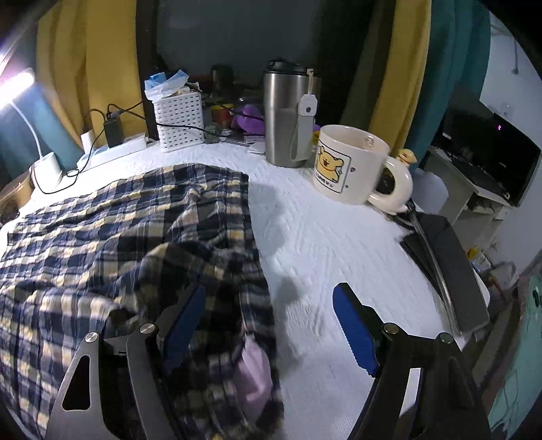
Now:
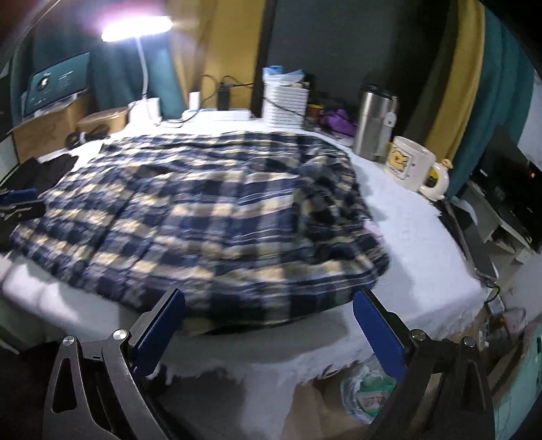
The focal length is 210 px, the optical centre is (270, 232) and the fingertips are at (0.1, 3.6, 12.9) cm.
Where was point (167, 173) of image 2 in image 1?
[33, 292]
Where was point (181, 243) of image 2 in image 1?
[55, 392]
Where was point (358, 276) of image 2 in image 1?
out of view
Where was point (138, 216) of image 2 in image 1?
[26, 356]
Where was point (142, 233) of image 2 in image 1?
[33, 377]
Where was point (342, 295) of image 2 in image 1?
out of view
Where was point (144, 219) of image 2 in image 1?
[30, 360]
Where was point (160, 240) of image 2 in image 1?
[44, 386]
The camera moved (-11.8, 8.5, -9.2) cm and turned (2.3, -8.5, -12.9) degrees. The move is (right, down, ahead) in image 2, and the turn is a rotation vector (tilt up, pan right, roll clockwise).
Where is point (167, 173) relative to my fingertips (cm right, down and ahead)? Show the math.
Match in image 1: (33, 292)
Lens distortion: too large to triangulate
Depth by eye ≈ 23.4 cm
Right of the camera ≈ -13.0 cm
Down from the camera ≈ -7.4 cm
Offset = (right, down, depth) - fingertips = (-13.0, -7.4, 23.4) - (0.1, 3.6, 12.9) = (-13.1, -11.0, 10.5) cm
Between the fingers? no
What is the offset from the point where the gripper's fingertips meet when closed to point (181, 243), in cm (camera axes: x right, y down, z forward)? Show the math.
Match in image 1: (55, 392)
Lens distortion: too large to triangulate
Depth by eye ≈ 16.8 cm
Right of the camera ≈ -7.6 cm
Down from the camera ≈ 0.9 cm
Offset = (right, down, depth) - fingertips = (-7.6, 0.9, 16.8) - (0.1, 3.6, 12.9) = (-7.7, -2.7, 3.9) cm
Between the fingers? no
